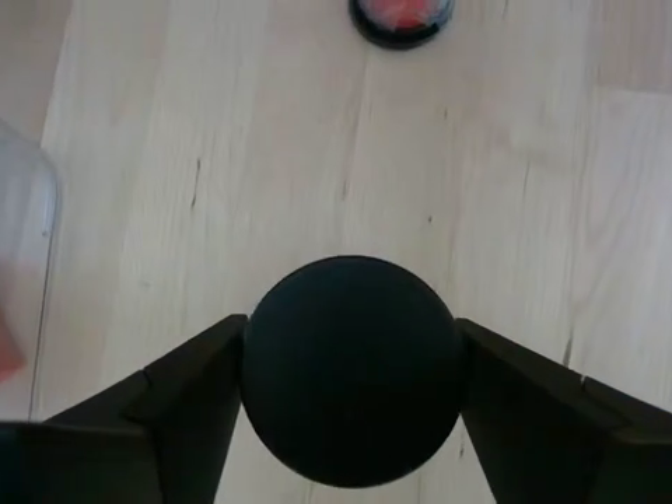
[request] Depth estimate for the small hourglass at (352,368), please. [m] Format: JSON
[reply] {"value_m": 0.089}
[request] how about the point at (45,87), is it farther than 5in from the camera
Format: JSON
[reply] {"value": true}
